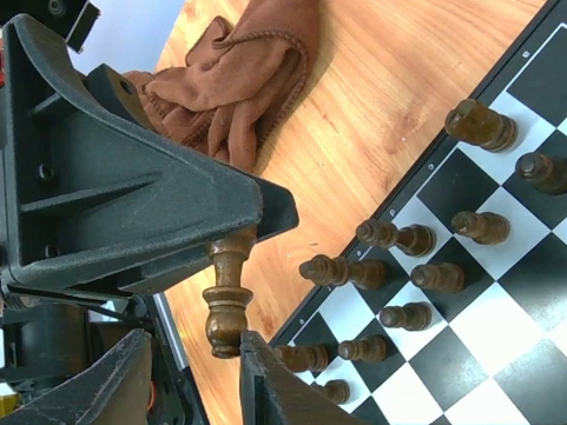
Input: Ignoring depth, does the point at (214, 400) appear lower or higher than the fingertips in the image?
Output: Lower.
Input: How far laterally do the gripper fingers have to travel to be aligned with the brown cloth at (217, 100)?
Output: 0.7 cm right.
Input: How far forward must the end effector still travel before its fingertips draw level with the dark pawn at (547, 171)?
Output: About 8.0 cm.
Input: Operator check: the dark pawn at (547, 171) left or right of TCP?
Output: Right.
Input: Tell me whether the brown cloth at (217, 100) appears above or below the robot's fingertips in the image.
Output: Above.
